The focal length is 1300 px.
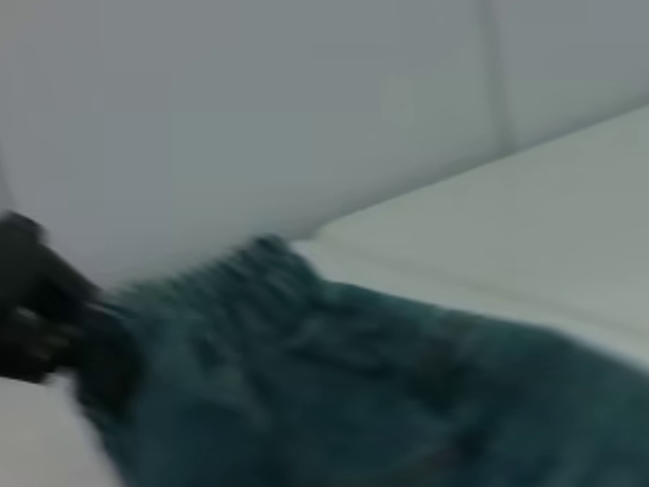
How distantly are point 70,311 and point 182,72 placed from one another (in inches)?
15.70

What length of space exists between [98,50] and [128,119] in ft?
0.167

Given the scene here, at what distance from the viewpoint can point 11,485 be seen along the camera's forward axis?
2.094 ft

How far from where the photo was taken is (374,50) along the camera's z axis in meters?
0.964

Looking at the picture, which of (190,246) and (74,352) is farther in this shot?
(190,246)

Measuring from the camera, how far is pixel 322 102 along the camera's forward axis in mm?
955

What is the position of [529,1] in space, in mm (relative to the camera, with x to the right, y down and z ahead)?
(162, -192, 1020)

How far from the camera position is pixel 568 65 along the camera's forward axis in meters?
1.055

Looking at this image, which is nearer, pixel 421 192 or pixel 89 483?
pixel 89 483

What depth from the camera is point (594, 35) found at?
1.062 meters

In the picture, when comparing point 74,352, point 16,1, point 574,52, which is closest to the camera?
point 74,352

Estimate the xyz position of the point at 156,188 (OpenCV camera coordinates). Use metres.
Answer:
(-0.116, -0.038, 0.908)

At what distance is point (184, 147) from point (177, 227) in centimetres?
5.7

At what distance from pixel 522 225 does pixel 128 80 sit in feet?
0.926

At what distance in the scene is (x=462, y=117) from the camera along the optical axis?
101.8 centimetres

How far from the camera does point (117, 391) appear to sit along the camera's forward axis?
52.4 cm

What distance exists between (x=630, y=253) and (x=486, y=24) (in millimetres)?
297

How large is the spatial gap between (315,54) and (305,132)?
5.7cm

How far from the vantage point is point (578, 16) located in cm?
104.9

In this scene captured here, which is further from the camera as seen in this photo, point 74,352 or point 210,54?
point 210,54

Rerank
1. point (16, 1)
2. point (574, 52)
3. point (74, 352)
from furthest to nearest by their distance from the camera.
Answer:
point (574, 52) → point (16, 1) → point (74, 352)

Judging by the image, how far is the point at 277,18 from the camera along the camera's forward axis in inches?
36.22

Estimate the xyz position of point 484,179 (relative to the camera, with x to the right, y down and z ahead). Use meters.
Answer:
(0.124, -0.049, 1.007)
